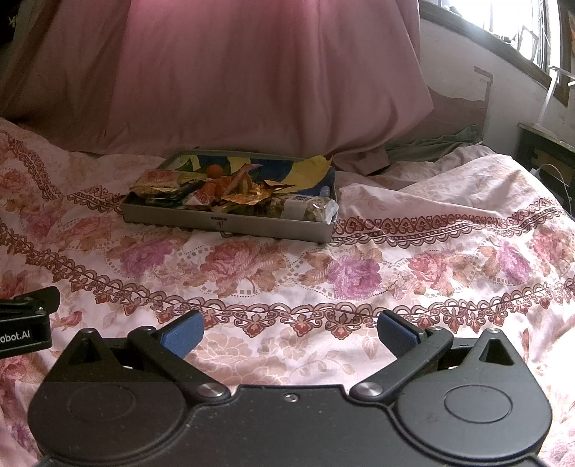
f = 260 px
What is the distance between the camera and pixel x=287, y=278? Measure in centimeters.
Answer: It's roughly 34.4 cm from the lens.
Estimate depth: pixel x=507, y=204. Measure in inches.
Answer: Around 17.4 in.
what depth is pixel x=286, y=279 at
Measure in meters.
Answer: Roughly 0.342 m.
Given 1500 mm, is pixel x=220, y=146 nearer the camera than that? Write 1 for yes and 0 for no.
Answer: 1
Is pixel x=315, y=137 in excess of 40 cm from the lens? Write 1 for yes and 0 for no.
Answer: 1
